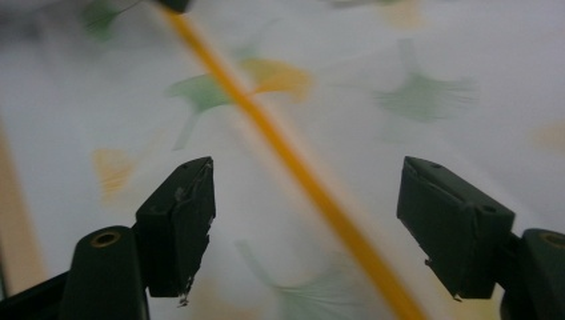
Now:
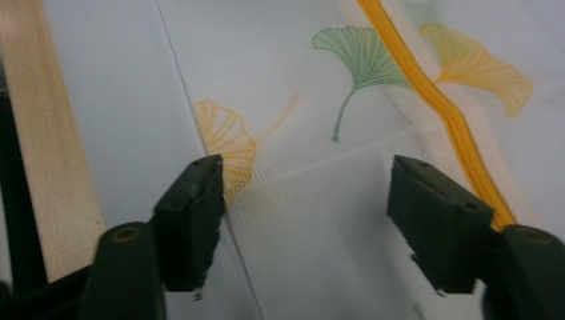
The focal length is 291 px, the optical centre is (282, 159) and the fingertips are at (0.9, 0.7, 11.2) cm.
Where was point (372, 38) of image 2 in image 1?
[207, 79]
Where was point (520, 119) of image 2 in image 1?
[306, 102]
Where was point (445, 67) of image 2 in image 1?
[258, 84]
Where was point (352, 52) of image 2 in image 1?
[195, 92]
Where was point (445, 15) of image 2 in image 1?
[260, 50]
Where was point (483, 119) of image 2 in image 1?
[280, 109]
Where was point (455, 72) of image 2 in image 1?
[263, 85]
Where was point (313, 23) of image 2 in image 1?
[169, 80]
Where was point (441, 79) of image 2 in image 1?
[254, 92]
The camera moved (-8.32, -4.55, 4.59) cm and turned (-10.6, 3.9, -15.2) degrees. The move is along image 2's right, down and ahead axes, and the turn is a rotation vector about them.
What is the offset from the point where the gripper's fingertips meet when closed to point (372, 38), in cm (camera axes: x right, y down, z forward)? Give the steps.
Match in image 1: (207, 79)
Lens distortion: small
Without the rotation = (207, 79) rotated by (10.6, -3.9, 15.2) degrees = (212, -6)
Shift in x = 212 - 372 = -160 px
Pixels from centre = 212 - 282 = -70 px
Depth = (focal length * move right - pixels from centre * move ahead) / shift = (291 * (-8.32) - (-70) * 4.59) / (-160) = (-2421.12 - (-321.3)) / (-160) = -2099.82 / (-160) = 13.1 cm
Right of the camera = (x - centre x) * depth / focal length = (372 - 282) * 13.1 / 291 = 4.1 cm
Down from the camera = (y - centre y) * depth / focal length = (38 - 159) * 13.1 / 291 = -5.4 cm
Offset = (right, down, depth) - fingertips = (4.1, -5.4, 13.1) - (0.9, 0.7, 11.2) = (3.2, -6.1, 1.9) cm
Between the fingers? no
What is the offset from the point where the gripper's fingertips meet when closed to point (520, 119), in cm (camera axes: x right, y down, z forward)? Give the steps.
Match in image 1: (306, 102)
Lens distortion: small
Without the rotation = (306, 102) rotated by (10.6, -3.9, 15.2) degrees = (309, 51)
Shift in x = 309 - 520 = -211 px
Pixels from centre = 309 - 282 = 27 px
Depth = (focal length * move right - pixels from centre * move ahead) / shift = (291 * (-8.32) - 27 * 4.59) / (-211) = (-2421.12 - 123.93) / (-211) = -2545.05 / (-211) = 12.1 cm
Right of the camera ~ 10.1 cm
Down from the camera ~ -1.7 cm
Offset = (right, down, depth) - fingertips = (10.1, -1.7, 12.1) - (0.9, 0.7, 11.2) = (9.2, -2.4, 0.9) cm
Between the fingers? no
